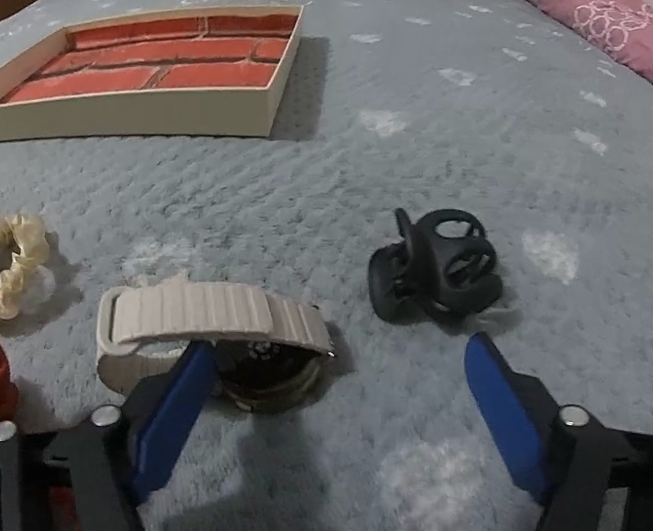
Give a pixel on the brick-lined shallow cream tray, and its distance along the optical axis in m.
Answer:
[116,126], 0.228 m

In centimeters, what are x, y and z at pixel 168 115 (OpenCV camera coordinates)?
(-10.3, -9.4, 22.4)

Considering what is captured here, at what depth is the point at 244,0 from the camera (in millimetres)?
526

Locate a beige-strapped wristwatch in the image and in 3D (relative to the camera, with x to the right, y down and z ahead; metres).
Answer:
[211, 329], at (-0.034, 0.019, 0.112)

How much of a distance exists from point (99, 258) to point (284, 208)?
0.098 m

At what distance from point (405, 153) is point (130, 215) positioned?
16.7 centimetres

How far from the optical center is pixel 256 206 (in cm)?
19.7

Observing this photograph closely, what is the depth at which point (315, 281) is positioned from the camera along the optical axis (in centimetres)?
16.8

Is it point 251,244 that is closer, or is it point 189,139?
point 251,244

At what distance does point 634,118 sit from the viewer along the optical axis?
1.072 feet

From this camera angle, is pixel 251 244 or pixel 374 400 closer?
pixel 374 400

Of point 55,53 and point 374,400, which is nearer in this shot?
point 374,400

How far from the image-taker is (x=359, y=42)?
383 mm

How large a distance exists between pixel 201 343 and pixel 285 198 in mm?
111

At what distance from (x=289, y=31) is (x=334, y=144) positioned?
23.7cm

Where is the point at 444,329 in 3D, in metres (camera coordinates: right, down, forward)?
(0.048, 0.027, 0.154)

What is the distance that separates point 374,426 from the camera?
126 mm

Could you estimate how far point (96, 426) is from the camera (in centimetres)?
6.7

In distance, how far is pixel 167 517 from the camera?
9.9 centimetres
